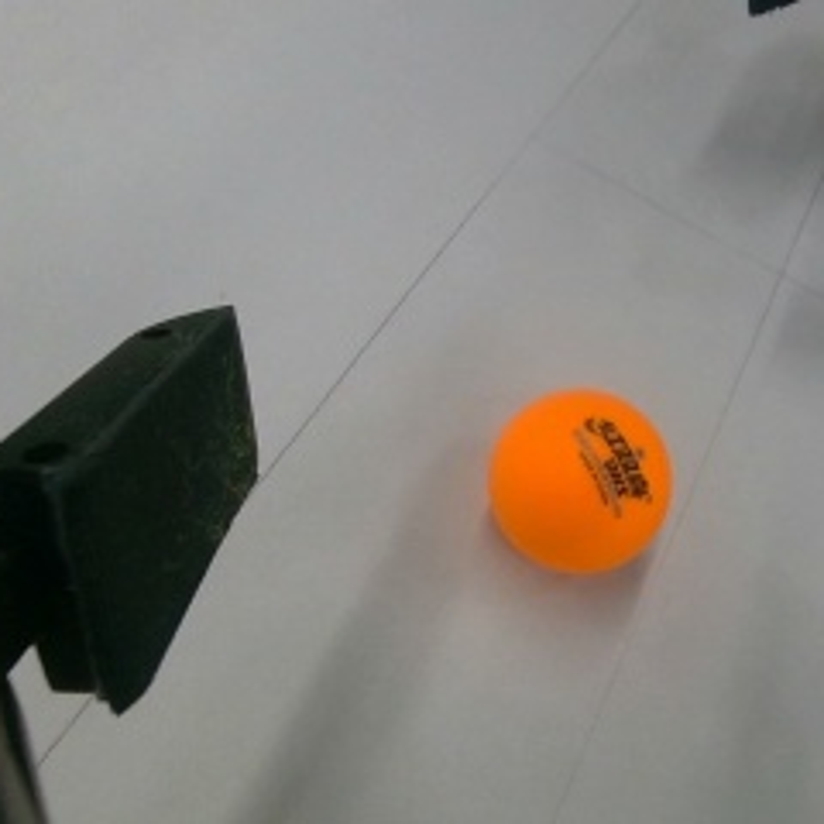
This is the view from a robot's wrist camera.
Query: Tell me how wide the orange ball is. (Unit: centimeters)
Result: 3.8 cm
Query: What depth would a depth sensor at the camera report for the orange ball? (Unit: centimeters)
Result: 14.6 cm
